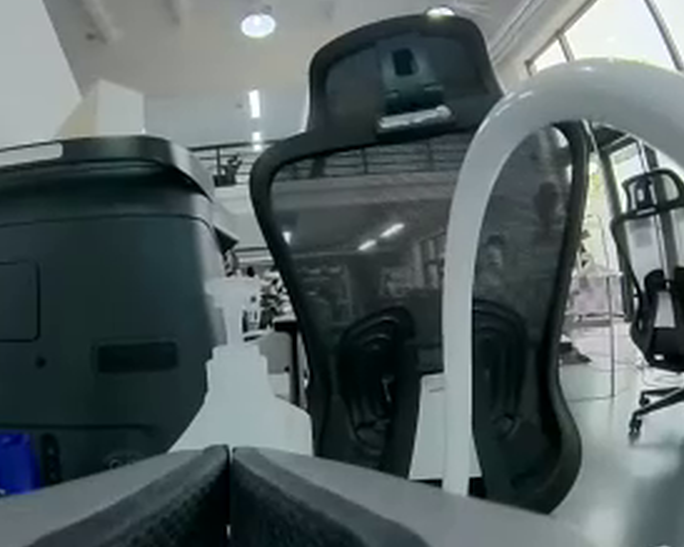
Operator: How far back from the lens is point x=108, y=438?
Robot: About 0.443 metres.
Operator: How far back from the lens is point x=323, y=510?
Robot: About 0.072 metres.
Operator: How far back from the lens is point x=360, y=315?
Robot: About 0.622 metres.
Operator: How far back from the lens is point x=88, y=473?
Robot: About 0.428 metres.
